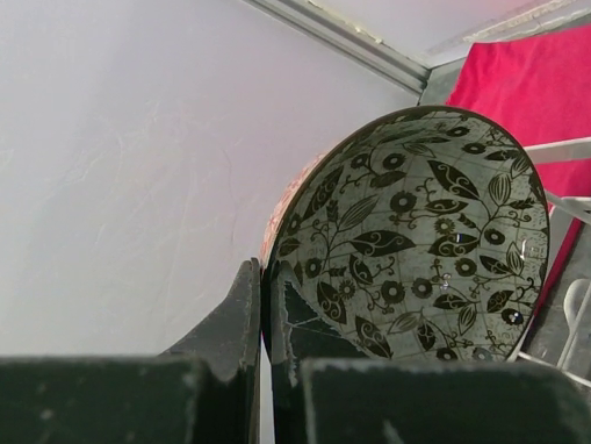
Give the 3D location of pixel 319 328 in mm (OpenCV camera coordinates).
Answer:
(5, 21, 91)

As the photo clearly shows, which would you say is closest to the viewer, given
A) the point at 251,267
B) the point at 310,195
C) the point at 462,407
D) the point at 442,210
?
the point at 462,407

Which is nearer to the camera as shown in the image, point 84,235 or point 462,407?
point 462,407

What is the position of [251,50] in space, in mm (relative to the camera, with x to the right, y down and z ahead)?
(-60, -230, 607)

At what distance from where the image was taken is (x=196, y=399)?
1.30 inches

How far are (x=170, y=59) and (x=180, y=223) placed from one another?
21.4 centimetres

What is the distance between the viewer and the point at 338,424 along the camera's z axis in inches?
1.26

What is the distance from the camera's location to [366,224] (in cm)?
18.0

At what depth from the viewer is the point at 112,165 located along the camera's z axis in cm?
57.1

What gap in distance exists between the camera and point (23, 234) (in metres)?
0.547

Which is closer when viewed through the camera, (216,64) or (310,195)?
(310,195)

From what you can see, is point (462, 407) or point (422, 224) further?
point (422, 224)

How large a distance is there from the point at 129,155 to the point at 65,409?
59.0 centimetres

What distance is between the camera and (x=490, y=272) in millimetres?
187

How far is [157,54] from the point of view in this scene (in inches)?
22.61

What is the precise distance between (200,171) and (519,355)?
439 mm

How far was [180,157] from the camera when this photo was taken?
23.43 inches

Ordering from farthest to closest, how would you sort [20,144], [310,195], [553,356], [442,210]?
[20,144] > [553,356] > [442,210] > [310,195]

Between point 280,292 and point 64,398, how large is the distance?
8.2 centimetres

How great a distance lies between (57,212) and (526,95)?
0.530 m

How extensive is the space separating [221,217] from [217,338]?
21.22 inches

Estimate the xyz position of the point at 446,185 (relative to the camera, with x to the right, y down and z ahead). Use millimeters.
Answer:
(58, -14, 178)

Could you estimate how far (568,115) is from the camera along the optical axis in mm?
332
